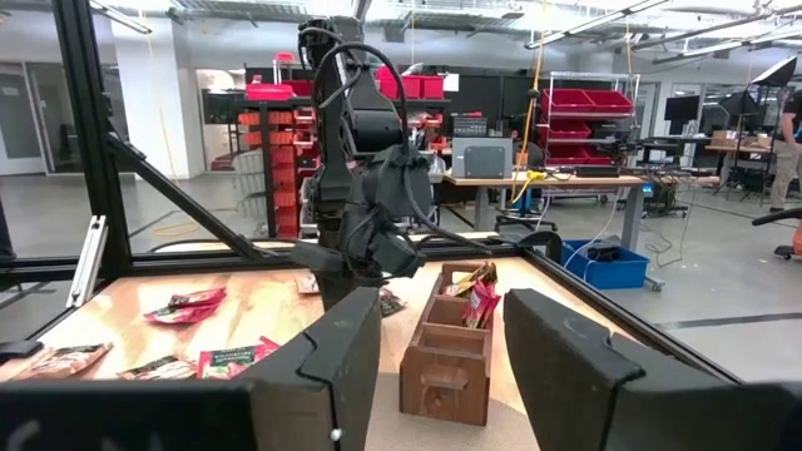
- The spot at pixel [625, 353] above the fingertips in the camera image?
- No.
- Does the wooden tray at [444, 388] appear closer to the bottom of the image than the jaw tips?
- Yes.
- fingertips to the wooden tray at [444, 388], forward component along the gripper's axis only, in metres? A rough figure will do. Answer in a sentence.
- The approach-axis offset between the TCP and the wooden tray at [444, 388] is 0.19 m.
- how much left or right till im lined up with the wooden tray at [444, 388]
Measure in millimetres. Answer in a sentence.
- In the left-right direction, the wooden tray at [444, 388] is displaced from the claw by 27 mm right.
